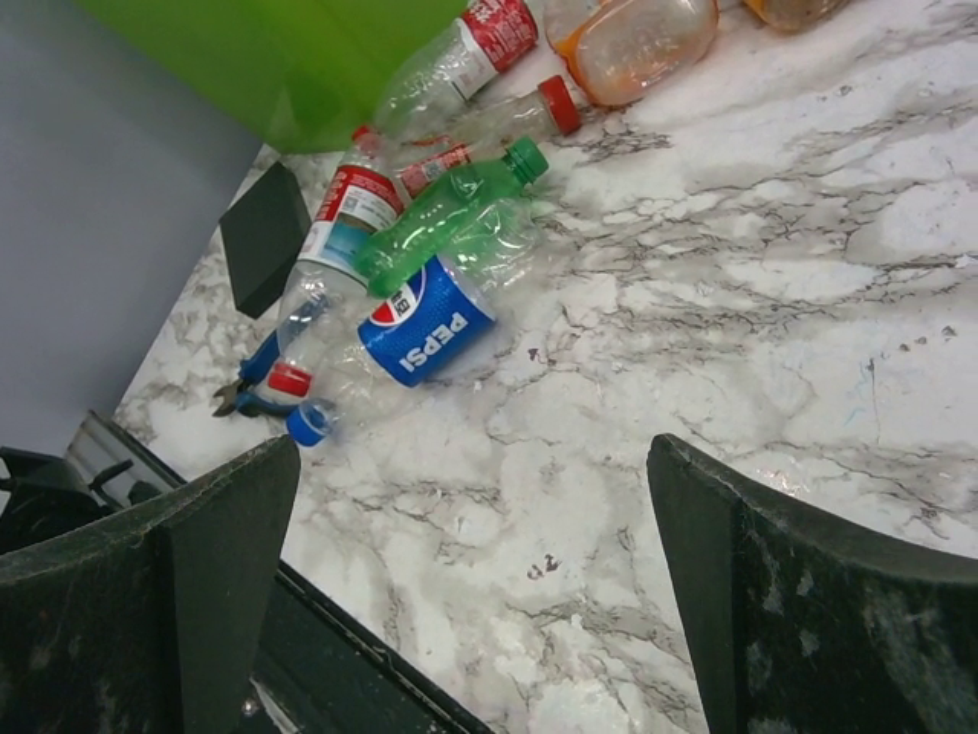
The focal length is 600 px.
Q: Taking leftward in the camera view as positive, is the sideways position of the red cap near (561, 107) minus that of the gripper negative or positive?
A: Negative
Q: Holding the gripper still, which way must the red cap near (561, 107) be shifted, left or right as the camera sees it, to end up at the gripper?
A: Left
